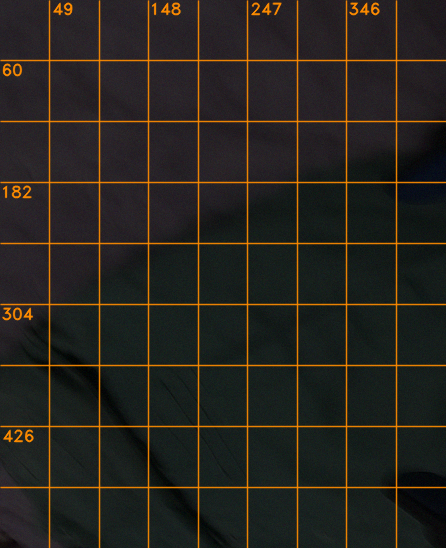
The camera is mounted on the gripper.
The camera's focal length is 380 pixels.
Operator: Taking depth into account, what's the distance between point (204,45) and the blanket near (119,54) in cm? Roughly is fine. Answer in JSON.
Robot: {"result_cm": 5}
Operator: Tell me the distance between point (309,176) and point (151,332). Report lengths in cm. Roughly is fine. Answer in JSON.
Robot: {"result_cm": 12}
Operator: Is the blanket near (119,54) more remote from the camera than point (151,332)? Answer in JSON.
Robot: {"result": false}
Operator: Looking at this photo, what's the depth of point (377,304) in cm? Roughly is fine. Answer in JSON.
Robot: {"result_cm": 16}
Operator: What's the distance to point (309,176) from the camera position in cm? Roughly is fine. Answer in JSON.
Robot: {"result_cm": 15}
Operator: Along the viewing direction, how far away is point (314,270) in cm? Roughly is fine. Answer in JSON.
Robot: {"result_cm": 16}
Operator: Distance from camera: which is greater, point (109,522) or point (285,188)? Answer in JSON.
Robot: {"result": "point (109,522)"}
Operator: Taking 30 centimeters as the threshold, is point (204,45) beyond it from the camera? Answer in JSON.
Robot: {"result": false}
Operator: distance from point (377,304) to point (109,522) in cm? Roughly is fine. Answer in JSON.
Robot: {"result_cm": 38}
